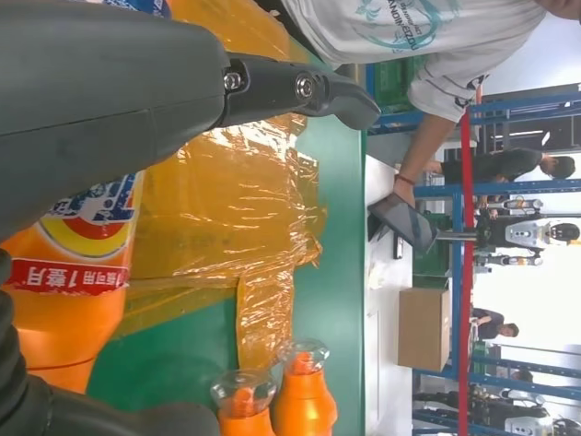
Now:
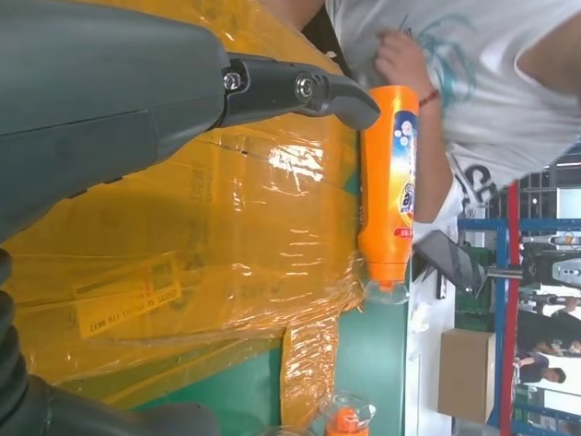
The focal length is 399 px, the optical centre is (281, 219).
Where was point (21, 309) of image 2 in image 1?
out of view
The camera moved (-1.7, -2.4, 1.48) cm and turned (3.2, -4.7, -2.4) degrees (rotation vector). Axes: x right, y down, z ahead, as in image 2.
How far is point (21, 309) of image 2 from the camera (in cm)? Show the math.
Match in image 1: out of view, so can't triangulate
Depth ~ 18.8 cm
